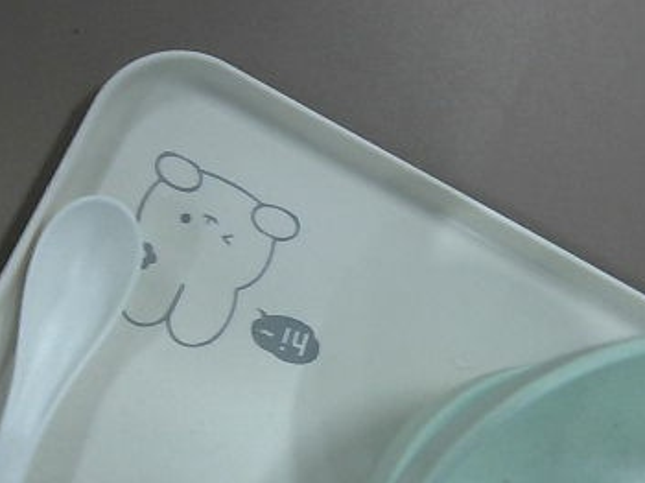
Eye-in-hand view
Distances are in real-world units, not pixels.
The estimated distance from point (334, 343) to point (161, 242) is 8 centimetres.
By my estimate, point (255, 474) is 32 centimetres from the camera.
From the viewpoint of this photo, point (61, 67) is 31 centimetres away.
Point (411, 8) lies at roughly 35 centimetres from the camera.
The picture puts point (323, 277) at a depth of 33 centimetres.
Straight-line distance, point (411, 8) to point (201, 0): 8 centimetres.
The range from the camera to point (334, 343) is 33 centimetres.
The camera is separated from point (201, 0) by 32 centimetres.
